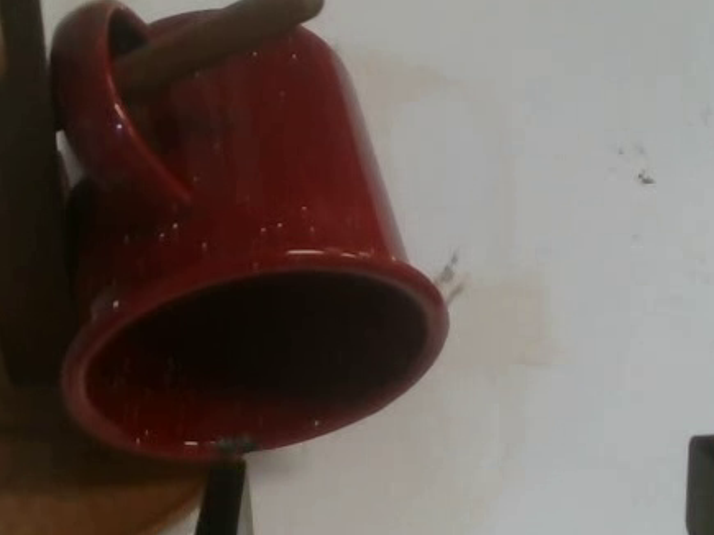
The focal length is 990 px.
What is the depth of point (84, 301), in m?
0.236
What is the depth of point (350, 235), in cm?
22.8
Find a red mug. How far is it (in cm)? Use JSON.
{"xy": [258, 312], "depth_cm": 31.1}
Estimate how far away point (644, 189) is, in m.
0.406
